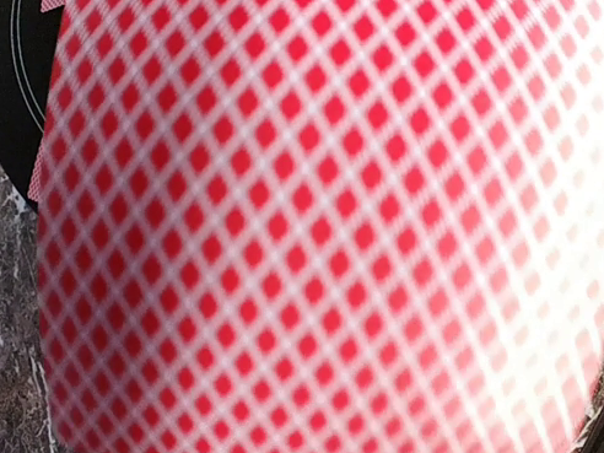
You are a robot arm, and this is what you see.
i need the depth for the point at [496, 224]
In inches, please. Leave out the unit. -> 1.8
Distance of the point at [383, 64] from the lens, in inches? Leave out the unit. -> 1.8
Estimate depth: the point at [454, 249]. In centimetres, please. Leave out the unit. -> 4.7
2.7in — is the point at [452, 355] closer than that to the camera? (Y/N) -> Y
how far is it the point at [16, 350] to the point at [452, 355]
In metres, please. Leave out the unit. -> 0.337
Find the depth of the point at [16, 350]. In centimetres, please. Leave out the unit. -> 26.8
